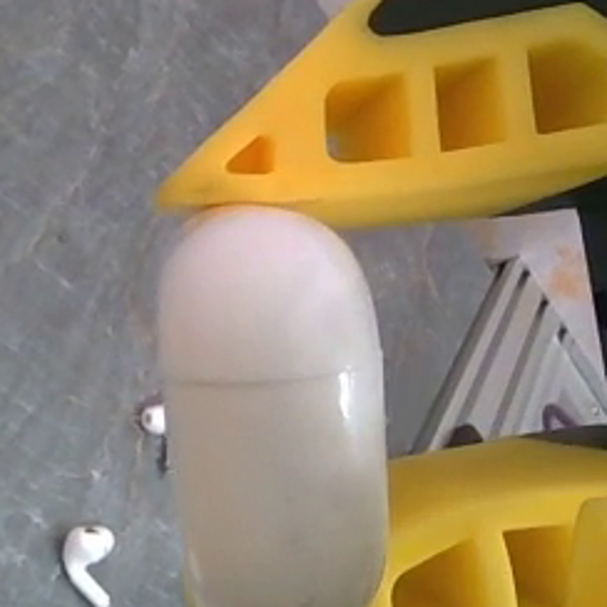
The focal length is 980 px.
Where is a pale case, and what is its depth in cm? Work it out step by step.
Location: (264, 426)
Edge pixels: (168, 438), (384, 422)
Apparent span = sqrt((384 - 168)**2 + (438 - 422)**2) = 217 px
Physical span ~ 2.1 cm
Distance = focal length * physical span / apparent span = 980 * 2.1 / 217 = 9.5 cm
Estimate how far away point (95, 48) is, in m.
0.527
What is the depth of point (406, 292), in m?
0.662
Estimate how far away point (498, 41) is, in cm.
11.9
